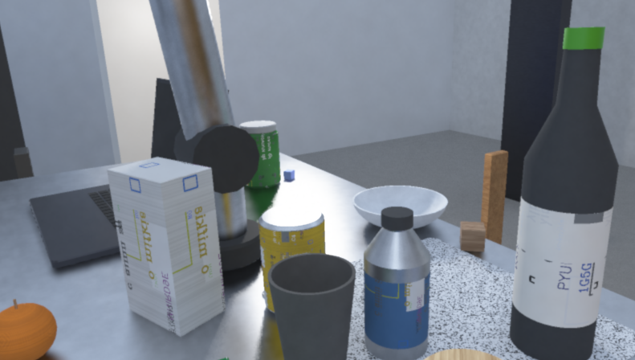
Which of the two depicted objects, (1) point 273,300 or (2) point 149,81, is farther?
(2) point 149,81

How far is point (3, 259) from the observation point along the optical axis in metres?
0.726

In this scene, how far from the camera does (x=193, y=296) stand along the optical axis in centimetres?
52.3

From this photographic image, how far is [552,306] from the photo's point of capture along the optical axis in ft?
1.430

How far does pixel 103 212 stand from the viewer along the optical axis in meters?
0.867

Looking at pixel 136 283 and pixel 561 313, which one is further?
pixel 136 283

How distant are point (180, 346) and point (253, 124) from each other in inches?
22.82

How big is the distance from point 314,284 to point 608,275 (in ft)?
7.090

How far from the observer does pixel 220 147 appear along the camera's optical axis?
0.620 metres

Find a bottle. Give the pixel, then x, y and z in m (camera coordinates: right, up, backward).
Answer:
(565, 214), at (0.211, -0.030, -0.409)

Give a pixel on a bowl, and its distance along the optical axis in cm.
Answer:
(400,198), 86.2 cm

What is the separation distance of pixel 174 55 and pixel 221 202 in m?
0.199

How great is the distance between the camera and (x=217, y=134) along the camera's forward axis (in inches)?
24.21

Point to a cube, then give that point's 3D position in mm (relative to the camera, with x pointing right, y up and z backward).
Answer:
(472, 236), at (218, -80, -680)

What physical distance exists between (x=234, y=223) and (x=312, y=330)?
0.299 m

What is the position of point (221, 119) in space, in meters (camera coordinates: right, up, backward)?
(-0.125, 0.079, -0.628)

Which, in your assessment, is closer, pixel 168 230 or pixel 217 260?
pixel 168 230

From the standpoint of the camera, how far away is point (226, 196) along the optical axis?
657 millimetres

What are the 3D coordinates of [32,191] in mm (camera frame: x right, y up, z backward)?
(-613, -25, -1051)

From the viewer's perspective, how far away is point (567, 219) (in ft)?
1.345

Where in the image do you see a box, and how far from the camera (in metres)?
[168, 242], 0.488 metres
